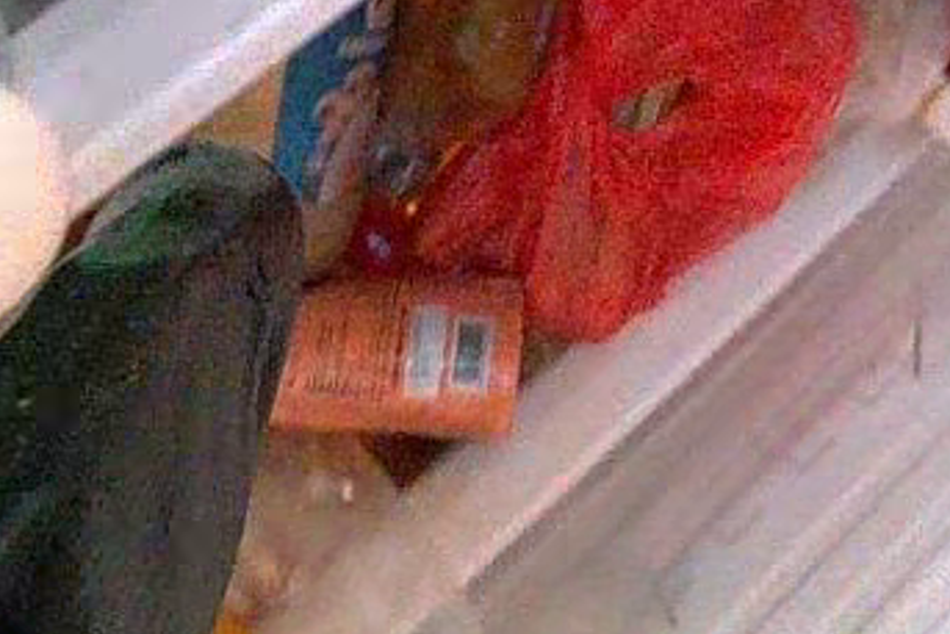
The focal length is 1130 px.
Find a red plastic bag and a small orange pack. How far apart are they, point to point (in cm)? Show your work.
Red plastic bag: at (693, 26), depth ≈ 30.6 cm
Small orange pack: at (397, 358), depth ≈ 29.9 cm
Offset across the image ≈ 11.9 cm
Depth offset = 30.6 - 29.9 = 0.7 cm
Distance = sqrt(offset across the image^2 + depth offset^2) = sqrt(11.9^2 + 0.7^2) = 11.9 cm
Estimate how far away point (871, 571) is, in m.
0.527
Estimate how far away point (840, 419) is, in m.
0.484
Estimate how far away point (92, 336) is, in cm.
6.8
